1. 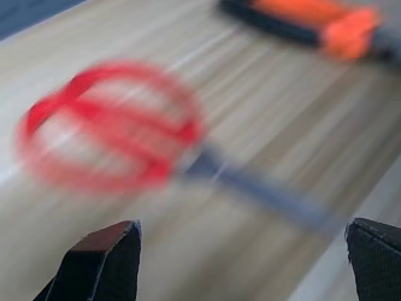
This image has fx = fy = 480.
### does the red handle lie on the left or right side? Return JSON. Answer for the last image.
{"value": "left"}

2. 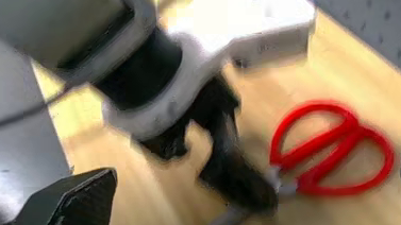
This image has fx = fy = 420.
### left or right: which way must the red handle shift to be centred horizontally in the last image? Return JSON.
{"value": "left"}

